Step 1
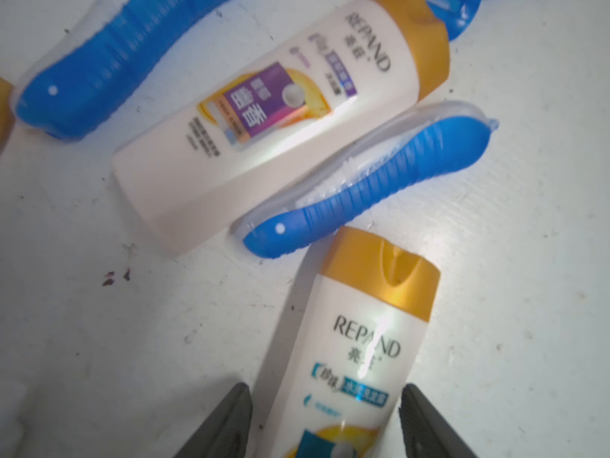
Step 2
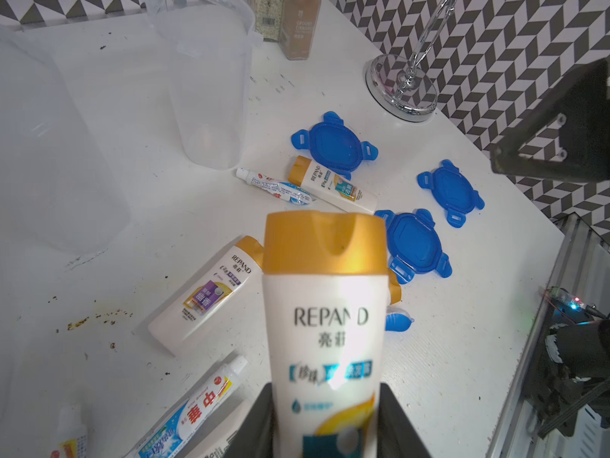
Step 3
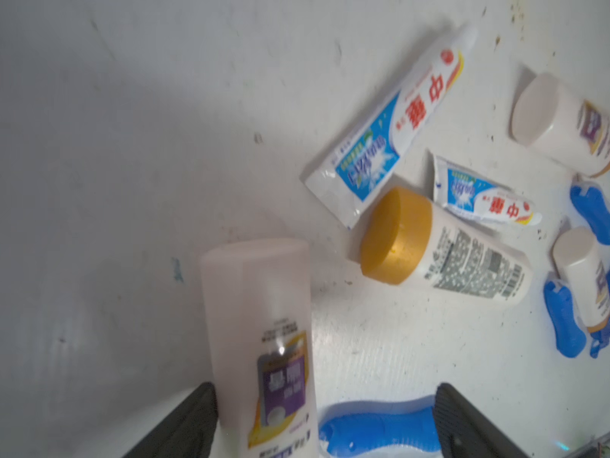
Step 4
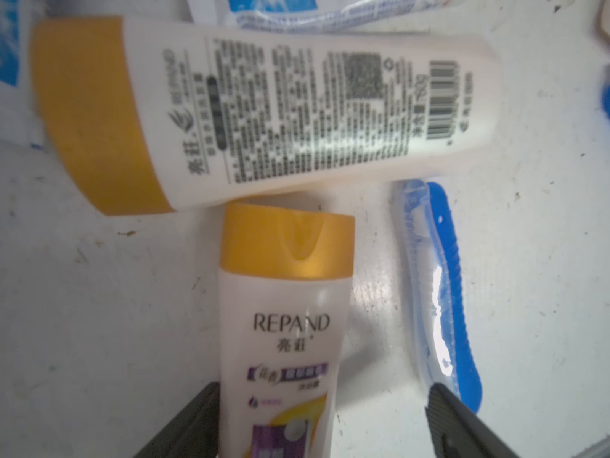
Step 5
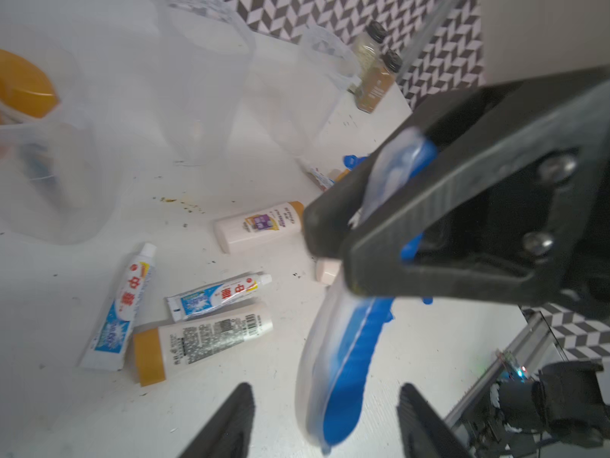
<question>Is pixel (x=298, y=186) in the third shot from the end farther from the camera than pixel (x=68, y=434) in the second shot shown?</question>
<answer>no</answer>
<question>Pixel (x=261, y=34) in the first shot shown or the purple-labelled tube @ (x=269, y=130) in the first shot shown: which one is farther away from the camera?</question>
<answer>pixel (x=261, y=34) in the first shot shown</answer>
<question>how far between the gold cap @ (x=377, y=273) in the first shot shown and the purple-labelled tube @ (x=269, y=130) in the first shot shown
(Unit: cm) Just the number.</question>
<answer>5.3</answer>
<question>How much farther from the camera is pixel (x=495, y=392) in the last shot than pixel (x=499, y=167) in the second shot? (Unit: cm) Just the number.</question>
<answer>22.2</answer>
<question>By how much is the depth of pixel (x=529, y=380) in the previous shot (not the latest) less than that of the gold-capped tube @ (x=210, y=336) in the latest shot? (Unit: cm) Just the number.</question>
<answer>10.4</answer>
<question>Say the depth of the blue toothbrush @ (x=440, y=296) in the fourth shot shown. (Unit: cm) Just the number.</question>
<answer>10.0</answer>
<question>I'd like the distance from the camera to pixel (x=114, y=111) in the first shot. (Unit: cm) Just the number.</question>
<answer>10.0</answer>
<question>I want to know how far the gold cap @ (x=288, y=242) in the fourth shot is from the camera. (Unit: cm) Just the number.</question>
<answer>6.4</answer>
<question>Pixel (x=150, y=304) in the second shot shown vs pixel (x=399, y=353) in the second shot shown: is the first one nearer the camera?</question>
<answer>yes</answer>
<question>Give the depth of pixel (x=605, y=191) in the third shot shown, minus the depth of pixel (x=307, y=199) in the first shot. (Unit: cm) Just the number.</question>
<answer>16.9</answer>
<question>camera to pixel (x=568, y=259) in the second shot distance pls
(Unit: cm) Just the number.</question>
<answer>43.9</answer>
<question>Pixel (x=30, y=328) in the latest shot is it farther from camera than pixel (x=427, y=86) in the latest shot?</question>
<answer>no</answer>
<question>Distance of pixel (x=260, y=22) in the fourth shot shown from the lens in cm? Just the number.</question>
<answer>7.5</answer>
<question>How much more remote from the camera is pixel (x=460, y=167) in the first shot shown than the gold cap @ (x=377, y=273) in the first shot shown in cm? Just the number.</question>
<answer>2.2</answer>
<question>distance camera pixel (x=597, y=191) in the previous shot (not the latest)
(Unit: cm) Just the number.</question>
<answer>12.9</answer>
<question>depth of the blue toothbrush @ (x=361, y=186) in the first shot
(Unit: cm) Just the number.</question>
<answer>9.0</answer>
